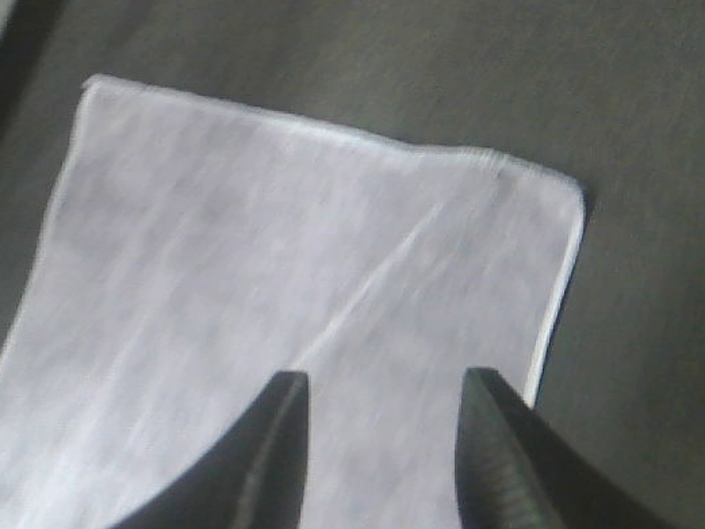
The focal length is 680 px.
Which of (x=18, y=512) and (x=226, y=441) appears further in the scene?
(x=18, y=512)

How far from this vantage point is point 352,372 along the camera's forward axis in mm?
362

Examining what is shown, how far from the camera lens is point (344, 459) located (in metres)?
0.36

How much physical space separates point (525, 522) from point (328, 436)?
0.956ft

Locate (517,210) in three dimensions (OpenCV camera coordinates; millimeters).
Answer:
(85, -28, 344)

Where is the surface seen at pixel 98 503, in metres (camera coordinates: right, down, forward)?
(-0.144, 0.136, 0.400)

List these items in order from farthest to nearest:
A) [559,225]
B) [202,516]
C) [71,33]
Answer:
[71,33] > [559,225] > [202,516]

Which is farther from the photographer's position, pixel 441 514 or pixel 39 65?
pixel 39 65

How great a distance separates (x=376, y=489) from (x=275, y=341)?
0.10m

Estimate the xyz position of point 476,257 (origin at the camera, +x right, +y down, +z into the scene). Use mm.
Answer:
(64, -3, 348)

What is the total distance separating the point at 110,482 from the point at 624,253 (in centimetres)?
30.8

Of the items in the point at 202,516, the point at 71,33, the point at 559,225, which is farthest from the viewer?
the point at 71,33

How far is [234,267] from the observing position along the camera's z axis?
0.39 m

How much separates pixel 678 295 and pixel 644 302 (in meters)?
0.01

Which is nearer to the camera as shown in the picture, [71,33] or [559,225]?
[559,225]

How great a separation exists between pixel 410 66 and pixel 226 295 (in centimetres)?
16.5

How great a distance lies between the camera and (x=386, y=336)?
358 millimetres

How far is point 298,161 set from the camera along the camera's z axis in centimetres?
38.6

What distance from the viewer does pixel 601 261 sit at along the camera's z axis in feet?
1.07

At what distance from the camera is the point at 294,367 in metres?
0.37

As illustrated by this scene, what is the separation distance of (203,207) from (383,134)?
11.5cm

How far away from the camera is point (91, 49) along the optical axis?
0.44 metres

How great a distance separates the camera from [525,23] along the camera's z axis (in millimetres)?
353
